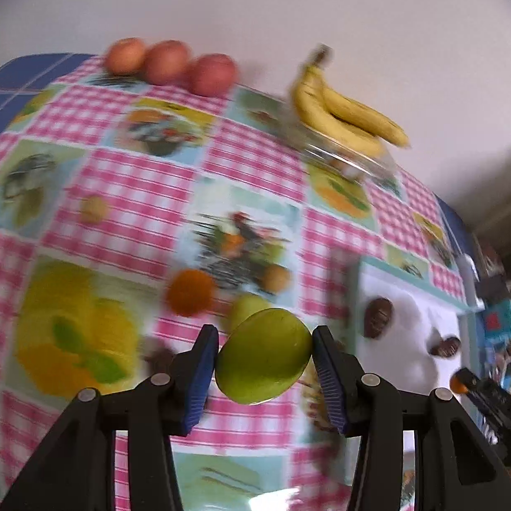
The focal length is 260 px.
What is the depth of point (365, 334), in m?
0.237
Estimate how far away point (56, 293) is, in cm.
15.0
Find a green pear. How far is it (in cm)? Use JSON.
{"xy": [264, 355], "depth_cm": 10.2}
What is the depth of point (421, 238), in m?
0.374
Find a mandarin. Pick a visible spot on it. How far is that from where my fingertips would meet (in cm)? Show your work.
Where the fingertips would meet: pixel (261, 329), depth ≈ 13.1 cm
Mandarin: pixel (190, 292), depth ≈ 17.1 cm
Forward = object depth - fingertip depth = 17.1 - 13.1 = 4.0 cm
Right of the fingertips ≈ -4.9 cm
Down from the fingertips ≈ -1.4 cm
Straight-line distance = √(forward² + right² + down²) = √(4.0² + (-4.9)² + (-1.4)²) = 6.5 cm
